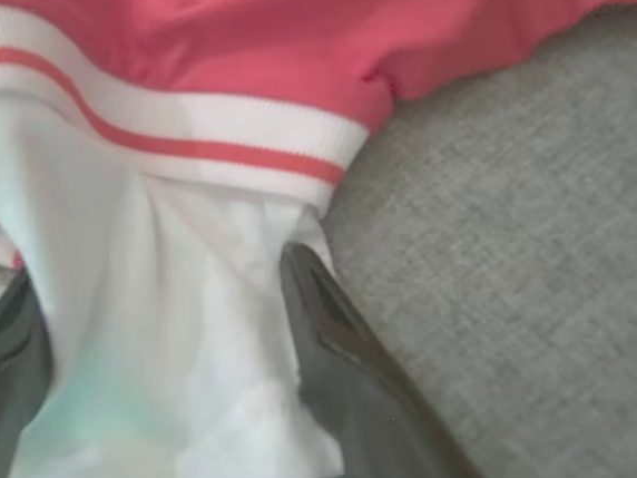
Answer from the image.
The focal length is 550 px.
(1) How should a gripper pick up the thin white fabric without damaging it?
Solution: Pinch a loose fold gently and lift slowly so the cloth doesn't snag or stretch.
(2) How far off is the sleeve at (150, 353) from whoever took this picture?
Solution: 9.1 cm
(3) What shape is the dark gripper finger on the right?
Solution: It is long and tapered, narrowing to a rounded tip.
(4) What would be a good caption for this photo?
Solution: Robot gripper reaching for clothing
